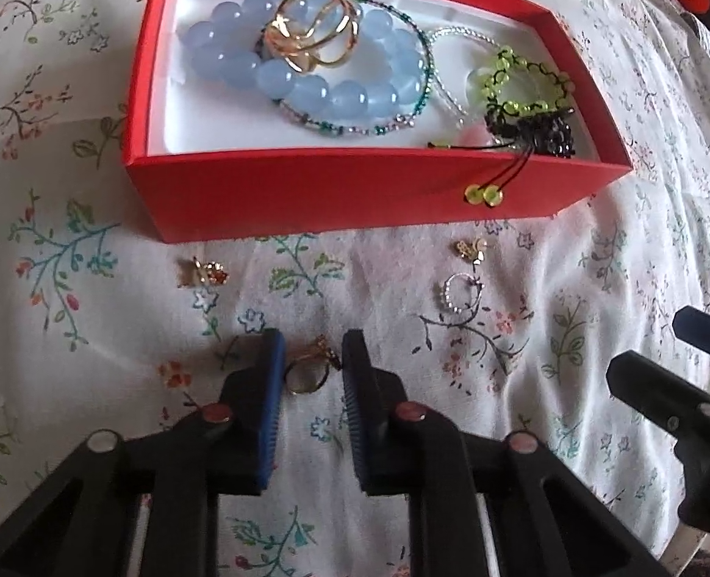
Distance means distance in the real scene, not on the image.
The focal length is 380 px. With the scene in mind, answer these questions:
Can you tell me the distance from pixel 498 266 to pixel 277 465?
118 mm

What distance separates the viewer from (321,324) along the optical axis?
12.9 cm

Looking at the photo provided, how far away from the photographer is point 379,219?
0.133 metres

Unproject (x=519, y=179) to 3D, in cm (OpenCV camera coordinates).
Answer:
(5.6, -3.5, 11.4)

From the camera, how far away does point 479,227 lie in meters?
0.157

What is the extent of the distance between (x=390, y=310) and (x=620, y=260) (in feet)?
0.476

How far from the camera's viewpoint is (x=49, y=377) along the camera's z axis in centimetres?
9.2

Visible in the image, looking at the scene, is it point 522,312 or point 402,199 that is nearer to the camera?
point 402,199

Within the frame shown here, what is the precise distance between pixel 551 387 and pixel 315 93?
157 millimetres

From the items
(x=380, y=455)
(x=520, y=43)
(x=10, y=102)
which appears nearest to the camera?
(x=380, y=455)

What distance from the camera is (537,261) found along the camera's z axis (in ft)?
0.531

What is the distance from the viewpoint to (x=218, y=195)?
0.291 ft

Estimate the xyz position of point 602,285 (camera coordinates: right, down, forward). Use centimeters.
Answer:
(13.3, 0.2, 17.1)

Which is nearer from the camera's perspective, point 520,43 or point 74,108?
point 74,108

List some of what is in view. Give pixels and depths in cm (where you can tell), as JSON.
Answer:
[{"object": "gold earring", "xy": [204, 271], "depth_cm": 11.8}, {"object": "blue bead bracelet", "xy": [301, 77]}, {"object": "green bead bracelet", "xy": [516, 77]}, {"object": "silver ring", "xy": [460, 294]}, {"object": "red box", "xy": [326, 196], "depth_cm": 10.3}, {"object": "gold ring", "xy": [304, 380]}]

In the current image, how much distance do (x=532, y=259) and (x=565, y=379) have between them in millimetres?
60

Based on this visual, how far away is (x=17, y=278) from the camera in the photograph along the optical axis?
0.092m

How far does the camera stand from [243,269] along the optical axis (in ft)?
0.405
